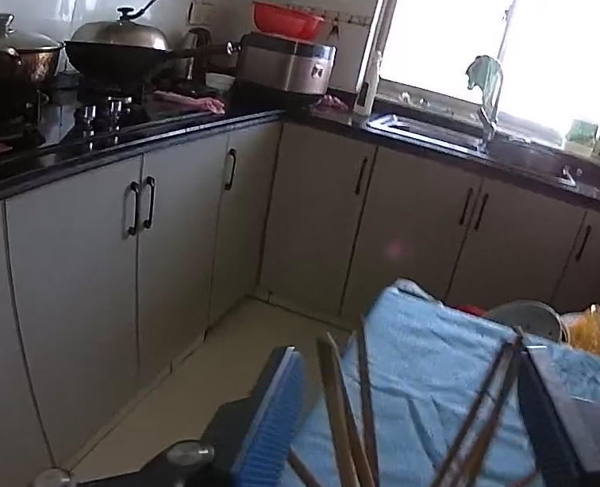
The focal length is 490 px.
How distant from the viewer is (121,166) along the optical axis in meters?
0.994

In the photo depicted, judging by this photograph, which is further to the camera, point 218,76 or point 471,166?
point 218,76

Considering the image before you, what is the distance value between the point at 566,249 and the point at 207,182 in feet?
3.817

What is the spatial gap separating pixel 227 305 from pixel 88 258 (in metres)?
0.851

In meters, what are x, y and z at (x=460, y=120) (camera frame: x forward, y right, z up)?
(1.963, 0.676, 0.530)

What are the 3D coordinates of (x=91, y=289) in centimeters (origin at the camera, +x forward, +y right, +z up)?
(102.1, -47.2, -10.1)

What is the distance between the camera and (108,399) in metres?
1.182

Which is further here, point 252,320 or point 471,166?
point 252,320

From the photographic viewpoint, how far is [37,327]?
87.4 cm

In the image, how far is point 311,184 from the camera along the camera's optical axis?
1744mm

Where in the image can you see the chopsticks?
(372, 475)

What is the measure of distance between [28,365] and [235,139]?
870 millimetres

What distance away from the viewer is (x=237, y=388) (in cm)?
149.4

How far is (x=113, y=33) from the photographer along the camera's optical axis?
3.611ft

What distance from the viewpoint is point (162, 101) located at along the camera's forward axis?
1.364 metres

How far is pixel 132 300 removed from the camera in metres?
1.192

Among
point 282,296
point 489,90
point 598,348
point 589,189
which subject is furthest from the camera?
point 282,296

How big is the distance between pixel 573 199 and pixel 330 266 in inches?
35.74
